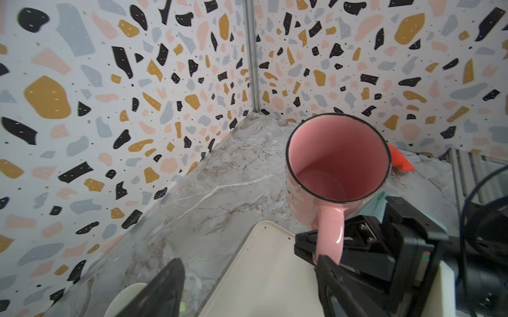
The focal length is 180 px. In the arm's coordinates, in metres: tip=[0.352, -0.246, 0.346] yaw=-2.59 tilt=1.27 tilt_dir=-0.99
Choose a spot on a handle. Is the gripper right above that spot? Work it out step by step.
Handle: at (330, 215)
Going straight down, the gripper lands: below the picture
Offset right in the picture ≈ 0.064 m
Offset up in the picture ≈ 0.045 m
Picture right, in the arm's axes = (cos(yaw), sin(yaw)) = (cos(-2.59), sin(-2.59)) = (-0.852, -0.524)
Picture up, in the arm's axes = (-sin(yaw), cos(yaw)) = (0.524, -0.852)
Move = offset right × picture right + offset up × picture up = 0.064 × (-0.852, -0.524) + 0.045 × (0.524, -0.852) = (-0.031, -0.072) m
Target = tip + move = (0.352, -0.246) + (-0.031, -0.072) = (0.321, -0.318) m
Distance to move = √((-0.031)² + (-0.072)²) = 0.078 m
Lined up (within 0.02 m)? 0.078 ≥ 0.02, so no
